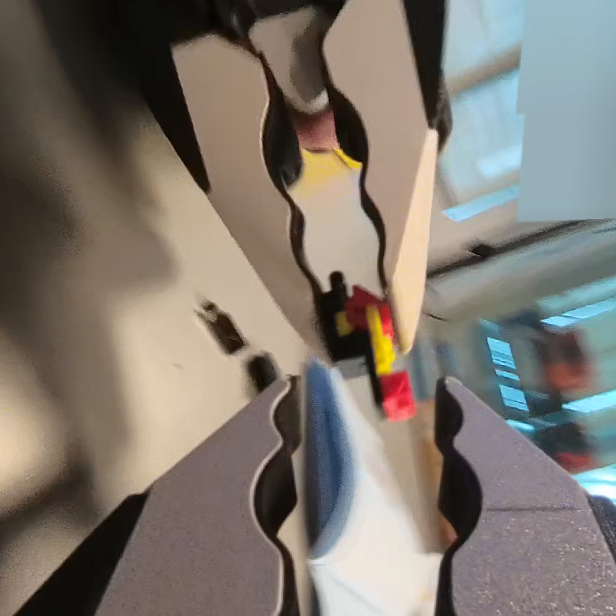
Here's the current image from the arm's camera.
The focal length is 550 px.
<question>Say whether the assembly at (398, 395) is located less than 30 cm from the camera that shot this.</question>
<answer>Yep.</answer>
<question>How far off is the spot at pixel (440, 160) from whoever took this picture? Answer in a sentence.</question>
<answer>The camera sees the spot at pixel (440, 160) at a depth of 352.7 cm.</answer>
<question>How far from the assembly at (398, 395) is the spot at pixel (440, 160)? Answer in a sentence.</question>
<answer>The distance from the spot at pixel (440, 160) to the assembly at (398, 395) is 357.0 cm.</answer>
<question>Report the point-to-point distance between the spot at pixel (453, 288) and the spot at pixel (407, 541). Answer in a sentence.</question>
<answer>distance from the spot at pixel (453, 288) to the spot at pixel (407, 541) is roughly 345.7 cm</answer>
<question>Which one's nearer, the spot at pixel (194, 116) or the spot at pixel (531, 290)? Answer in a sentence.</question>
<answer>Of the spot at pixel (194, 116) and the spot at pixel (531, 290), the one in front from the camera's view is the spot at pixel (194, 116).</answer>
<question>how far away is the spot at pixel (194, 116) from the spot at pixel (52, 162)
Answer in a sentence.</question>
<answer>Going straight from the spot at pixel (52, 162) to the spot at pixel (194, 116) covers 4.2 cm.</answer>
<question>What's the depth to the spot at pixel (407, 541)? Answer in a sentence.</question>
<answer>The range from the camera to the spot at pixel (407, 541) is 29.3 cm.</answer>
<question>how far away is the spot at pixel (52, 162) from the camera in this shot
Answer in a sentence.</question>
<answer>In camera coordinates, the spot at pixel (52, 162) has a depth of 17.8 cm.</answer>
